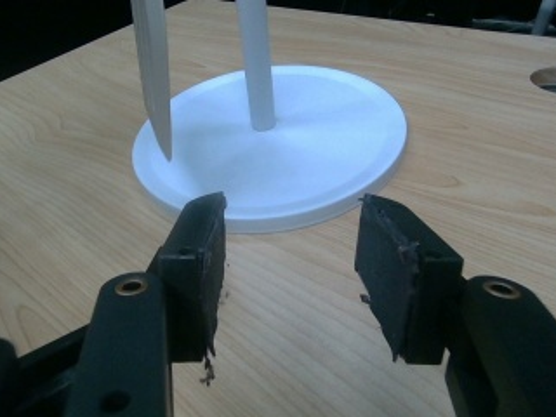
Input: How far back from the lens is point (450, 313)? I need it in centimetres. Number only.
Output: 7.8
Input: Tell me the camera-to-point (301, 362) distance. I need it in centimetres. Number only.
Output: 16.8
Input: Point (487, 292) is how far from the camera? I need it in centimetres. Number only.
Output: 7.1
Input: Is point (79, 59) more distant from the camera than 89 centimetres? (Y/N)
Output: N
